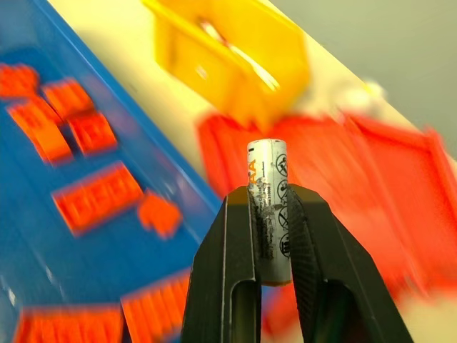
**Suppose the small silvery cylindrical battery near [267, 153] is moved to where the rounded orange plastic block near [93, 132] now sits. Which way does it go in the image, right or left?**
left

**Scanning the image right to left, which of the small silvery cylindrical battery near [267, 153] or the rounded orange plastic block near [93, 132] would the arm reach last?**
the rounded orange plastic block

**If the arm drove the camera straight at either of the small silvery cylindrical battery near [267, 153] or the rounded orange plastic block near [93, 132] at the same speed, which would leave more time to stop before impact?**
the rounded orange plastic block

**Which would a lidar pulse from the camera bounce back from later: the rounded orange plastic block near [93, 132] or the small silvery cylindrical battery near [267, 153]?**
the rounded orange plastic block

